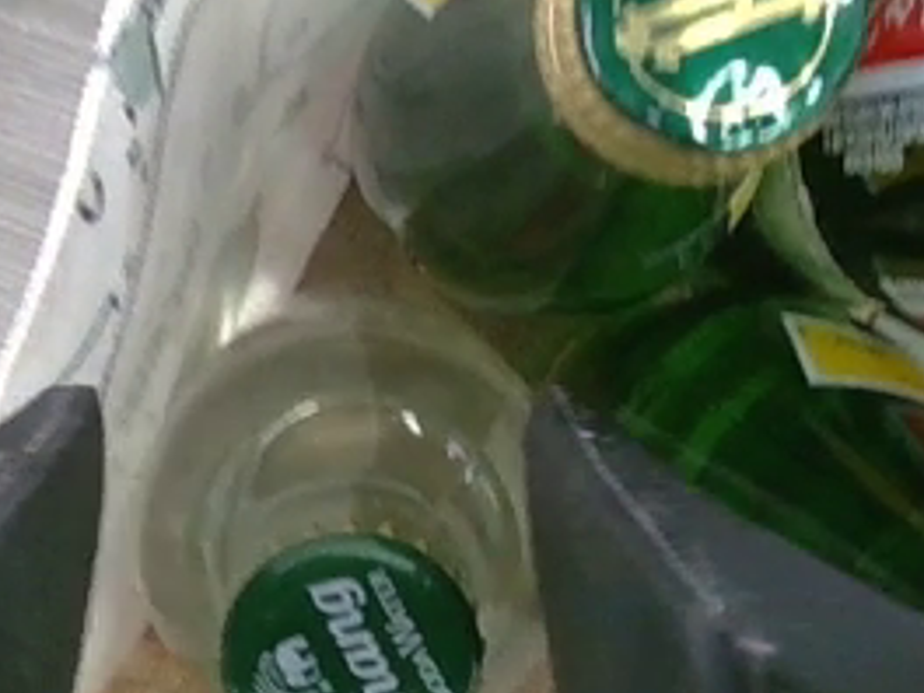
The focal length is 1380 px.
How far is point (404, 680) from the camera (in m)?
0.136
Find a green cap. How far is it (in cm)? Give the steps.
Position in the image: (351, 663)
Endpoints: (222, 663), (481, 663)
Size in the image = 481 - 222 = 259 px
Real size ≈ 2.6 cm
Distance = focal length × real size / size in the image = 1380 × 2.6 / 259 = 13.9 cm
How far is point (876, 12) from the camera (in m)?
0.186
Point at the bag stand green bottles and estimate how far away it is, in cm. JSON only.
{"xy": [701, 5], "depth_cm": 11.5}
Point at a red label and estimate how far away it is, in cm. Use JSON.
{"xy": [922, 47], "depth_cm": 16.6}
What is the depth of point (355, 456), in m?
0.167
